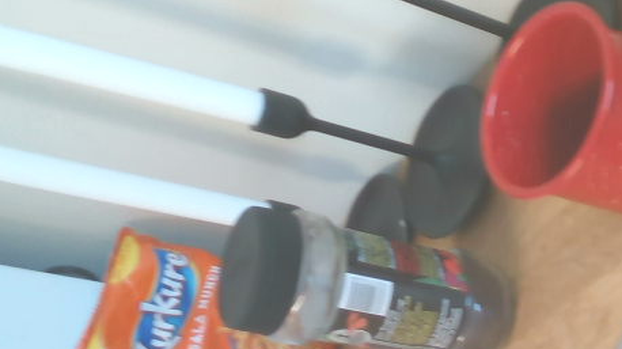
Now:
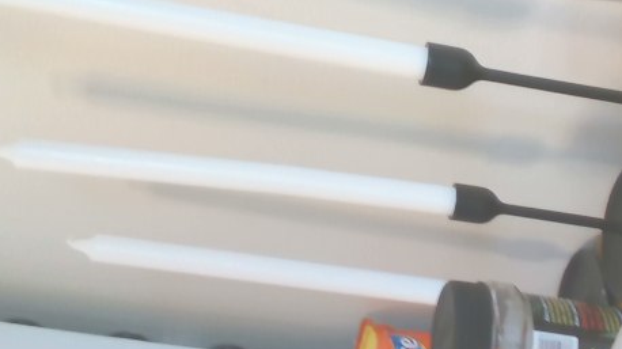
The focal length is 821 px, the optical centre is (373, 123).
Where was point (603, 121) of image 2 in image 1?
[432, 40]
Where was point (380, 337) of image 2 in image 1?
[143, 250]
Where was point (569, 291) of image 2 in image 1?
[361, 218]
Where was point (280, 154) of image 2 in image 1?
[42, 26]
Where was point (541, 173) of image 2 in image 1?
[355, 88]
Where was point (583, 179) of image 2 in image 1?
[397, 100]
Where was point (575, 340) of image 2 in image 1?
[389, 284]
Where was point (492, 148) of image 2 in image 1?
[307, 54]
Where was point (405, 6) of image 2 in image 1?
out of view
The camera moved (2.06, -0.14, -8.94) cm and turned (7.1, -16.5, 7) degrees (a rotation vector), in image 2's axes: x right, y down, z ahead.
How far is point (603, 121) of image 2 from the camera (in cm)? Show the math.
Same point in image 1: (432, 40)
Lens distortion: small
With the camera's turn undone = (432, 40) rotated by (-7.1, 16.5, -7) degrees = (675, 118)
Parallax in x = 675 − 603 = 72 px
Pixels from centre = 675 − 373 = 302 px
Depth = (focal length × move right − pixels from centre × move ahead) / parallax = (821 × 2.06 − 302 × (-8.94)) / 72 = (1691.26 − (-2699.88)) / 72 = 4391.14 / 72 = 61.0 cm
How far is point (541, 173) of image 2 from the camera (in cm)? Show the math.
Same point in image 1: (355, 88)
Lens distortion: small
With the camera's turn undone = (355, 88) rotated by (-7.1, 16.5, -7) degrees = (599, 179)
Parallax in x = 599 − 541 = 58 px
Pixels from centre = 599 − 373 = 226 px
Depth = (focal length × move right − pixels from centre × move ahead) / parallax = (821 × 2.06 − 226 × (-8.94)) / 58 = (1691.26 − (-2020.44)) / 58 = 3711.7 / 58 = 64.0 cm
